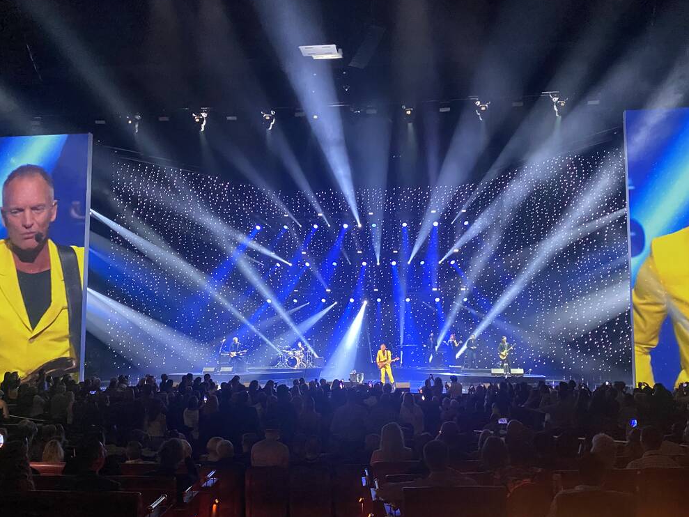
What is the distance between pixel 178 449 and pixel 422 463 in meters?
1.89

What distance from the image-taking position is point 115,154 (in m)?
17.2

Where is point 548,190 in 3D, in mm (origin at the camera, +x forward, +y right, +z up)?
(17850, 5653, 1880)

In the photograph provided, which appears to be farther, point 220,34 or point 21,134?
point 21,134

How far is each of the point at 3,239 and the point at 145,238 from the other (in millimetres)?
6001

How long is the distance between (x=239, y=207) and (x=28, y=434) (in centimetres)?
1507

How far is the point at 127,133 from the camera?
15161 millimetres

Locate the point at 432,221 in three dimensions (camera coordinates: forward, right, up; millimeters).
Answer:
(22953, 3142, 1296)

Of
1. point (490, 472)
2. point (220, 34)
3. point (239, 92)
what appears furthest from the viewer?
point (239, 92)

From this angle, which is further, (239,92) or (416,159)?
(416,159)

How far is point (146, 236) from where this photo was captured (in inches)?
785

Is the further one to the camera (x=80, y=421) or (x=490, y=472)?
(x=80, y=421)

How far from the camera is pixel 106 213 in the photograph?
18.2 m

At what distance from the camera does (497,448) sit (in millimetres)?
4607

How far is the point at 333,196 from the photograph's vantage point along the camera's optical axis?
20.6m

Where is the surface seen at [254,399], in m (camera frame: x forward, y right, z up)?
(9.89, -1.37, -2.15)

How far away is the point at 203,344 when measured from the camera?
22.7 meters

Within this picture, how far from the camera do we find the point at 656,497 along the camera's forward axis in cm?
437

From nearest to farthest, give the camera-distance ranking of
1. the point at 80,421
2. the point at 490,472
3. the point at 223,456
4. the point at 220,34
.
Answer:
the point at 490,472 → the point at 223,456 → the point at 80,421 → the point at 220,34

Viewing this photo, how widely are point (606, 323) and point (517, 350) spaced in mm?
5106

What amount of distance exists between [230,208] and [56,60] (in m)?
9.47

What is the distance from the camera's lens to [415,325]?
26998mm

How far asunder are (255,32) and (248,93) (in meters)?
2.12
